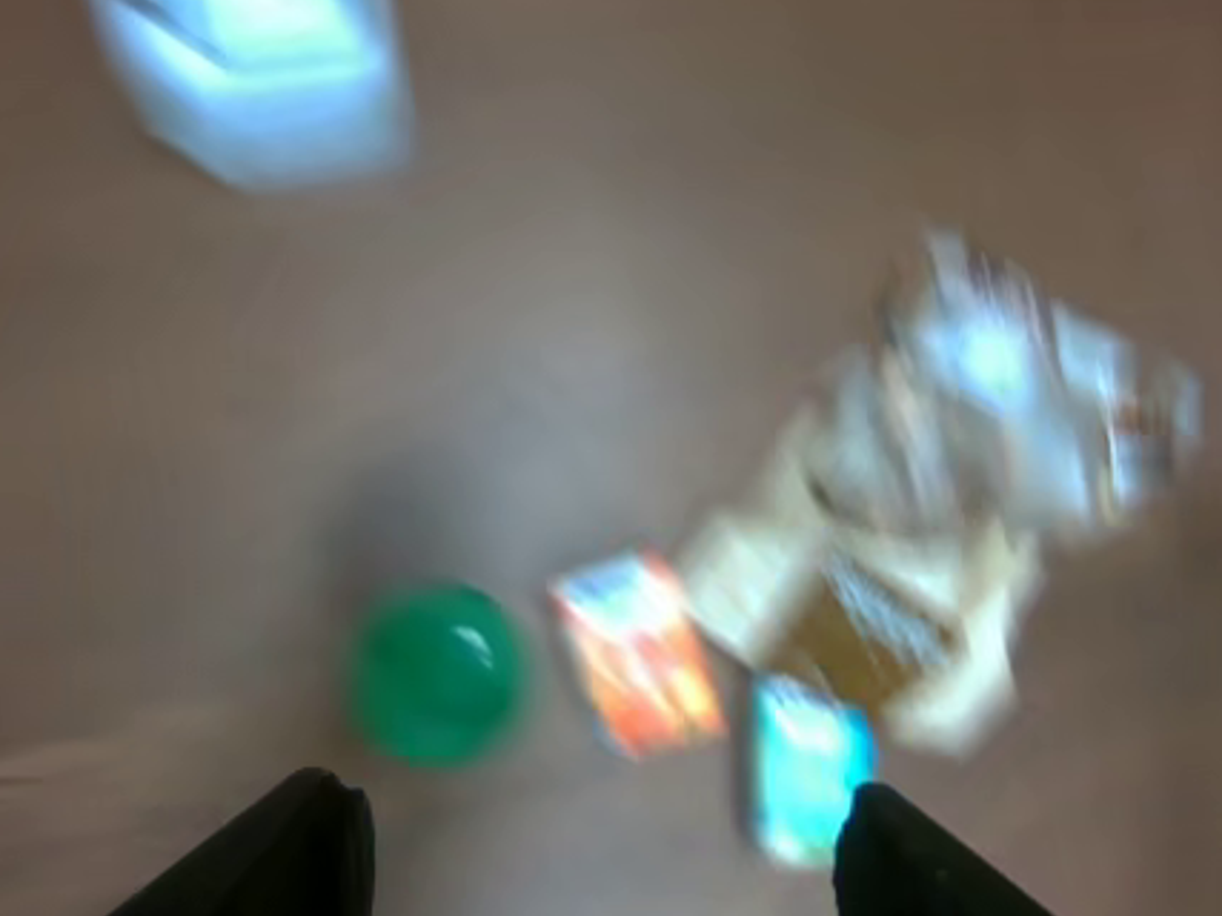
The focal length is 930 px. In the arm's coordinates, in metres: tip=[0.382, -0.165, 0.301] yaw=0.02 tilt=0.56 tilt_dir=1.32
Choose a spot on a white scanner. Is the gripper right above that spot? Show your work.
White scanner: pixel (250, 61)
Spot straight below the gripper: (479, 644)
Error right in the image: about -0.094 m
Error up in the image: about 0.223 m
Image right, in the arm's axes = (cos(yaw), sin(yaw)) = (cos(0.02), sin(0.02)) = (1.000, 0.020)
Image up, in the arm's axes = (-sin(yaw), cos(yaw)) = (-0.020, 1.000)
Move = error right * image right + error up * image up = -0.094 * (1.000, 0.020) + 0.223 * (-0.020, 1.000) = (-0.098, 0.221) m
Goal = tip + move = (0.382, -0.165) + (-0.098, 0.221) = (0.284, 0.056) m
Distance to move = sqrt((-0.098)^2 + 0.221^2) = 0.242 m
Lined up (within 0.02 m)? 0.242 >= 0.02, so no
